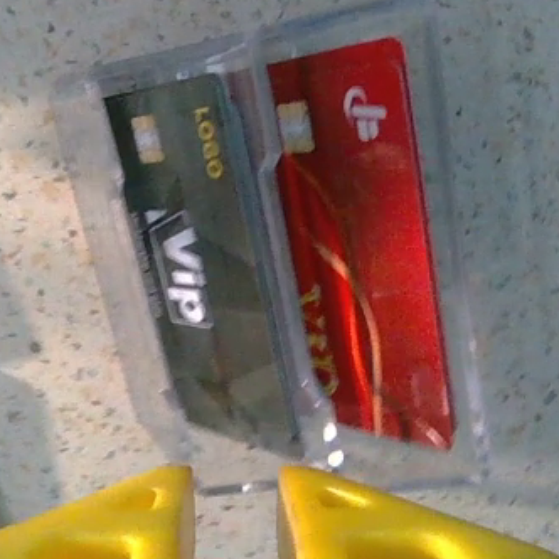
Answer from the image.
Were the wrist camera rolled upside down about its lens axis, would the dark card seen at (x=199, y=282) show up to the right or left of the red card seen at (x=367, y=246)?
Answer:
right
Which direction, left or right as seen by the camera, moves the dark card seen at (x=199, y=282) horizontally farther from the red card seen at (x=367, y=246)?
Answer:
left
